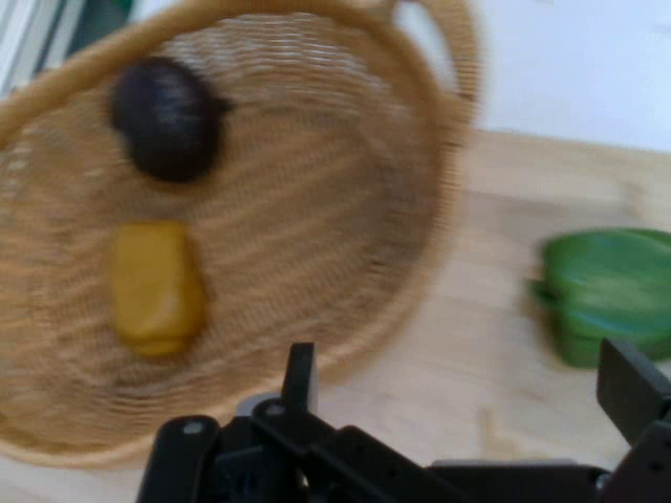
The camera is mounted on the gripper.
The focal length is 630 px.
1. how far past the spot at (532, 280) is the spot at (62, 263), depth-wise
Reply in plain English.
11.5 cm more distance.
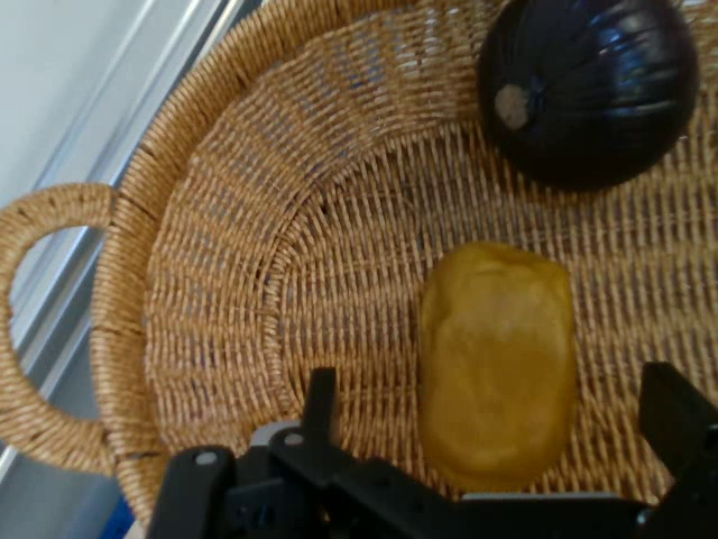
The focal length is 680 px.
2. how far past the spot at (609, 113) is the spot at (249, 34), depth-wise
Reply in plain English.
3.8 cm more distance.
